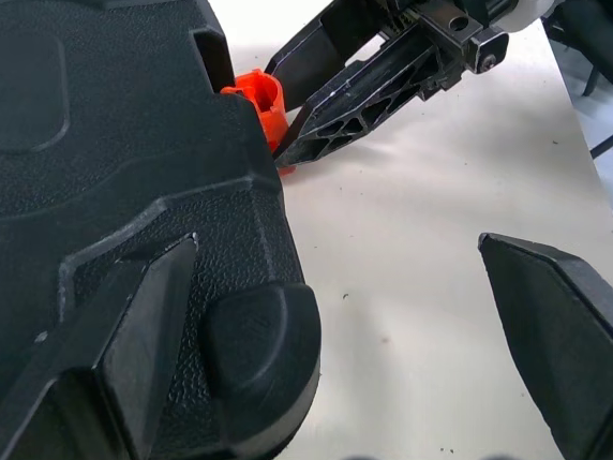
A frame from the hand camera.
The image puts the point at (527, 360) at a depth of 84 millimeters.
The z-distance from the camera to the point at (349, 123) is 172 millimeters.
The camera is separated from the point at (369, 307) by 166 millimeters.
